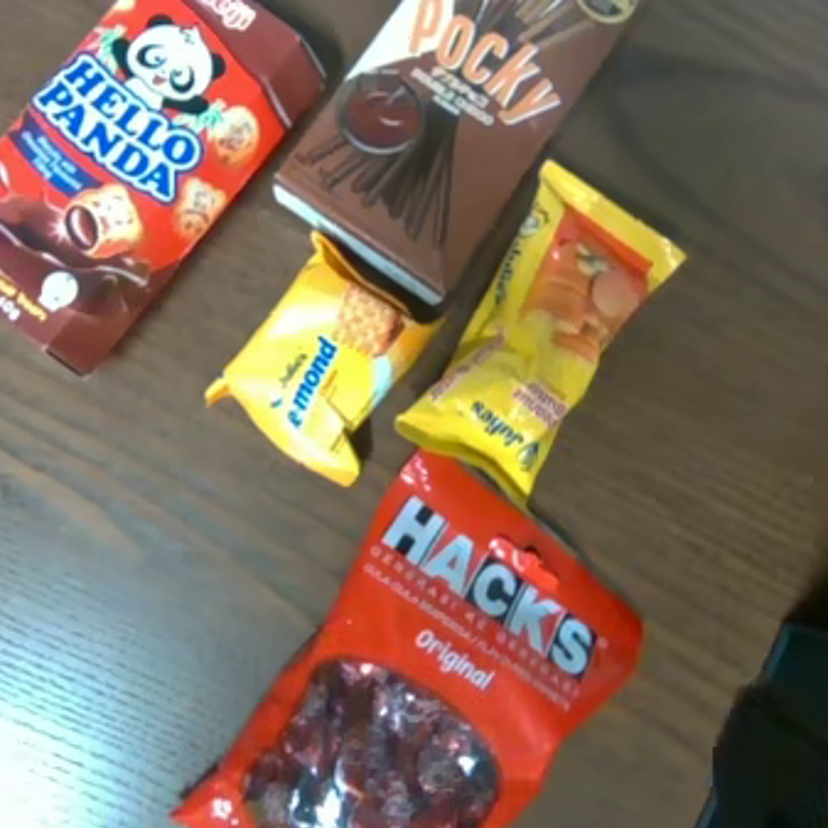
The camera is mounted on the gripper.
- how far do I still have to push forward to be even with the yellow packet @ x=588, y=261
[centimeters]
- That'd be 21.8 centimeters.
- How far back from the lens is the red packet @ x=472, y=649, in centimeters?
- The depth is 27.9 centimeters.
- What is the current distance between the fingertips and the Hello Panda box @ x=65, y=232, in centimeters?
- approx 22.0 centimeters
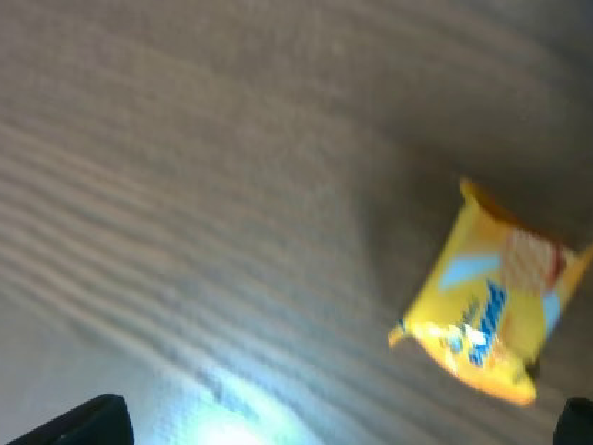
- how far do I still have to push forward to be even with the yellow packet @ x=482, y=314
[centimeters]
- That'd be 8.2 centimeters.
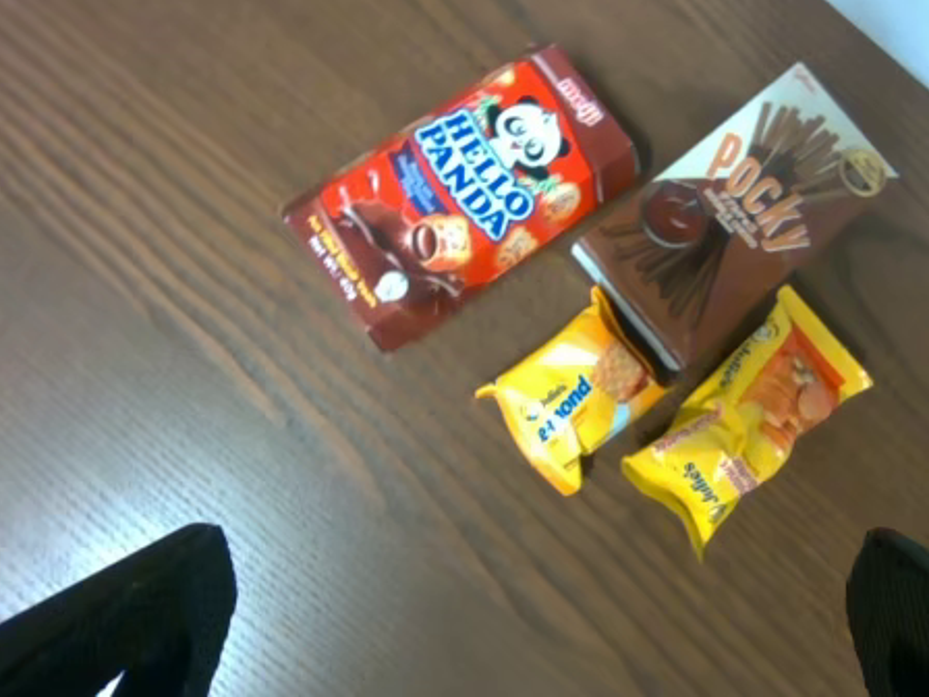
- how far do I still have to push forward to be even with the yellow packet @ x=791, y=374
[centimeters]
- That'd be 19.5 centimeters.
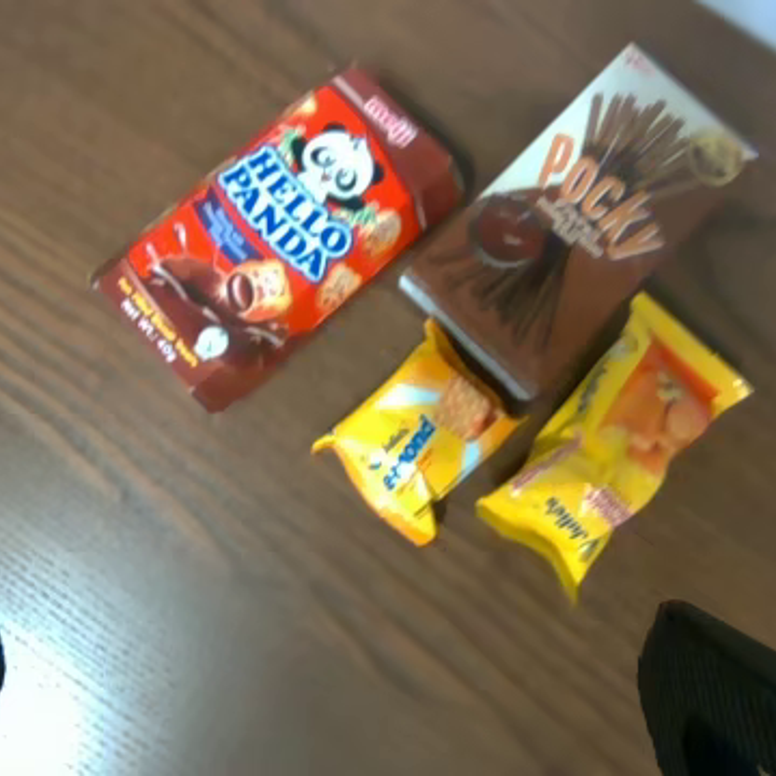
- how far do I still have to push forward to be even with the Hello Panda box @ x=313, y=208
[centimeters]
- That'd be 21.0 centimeters.
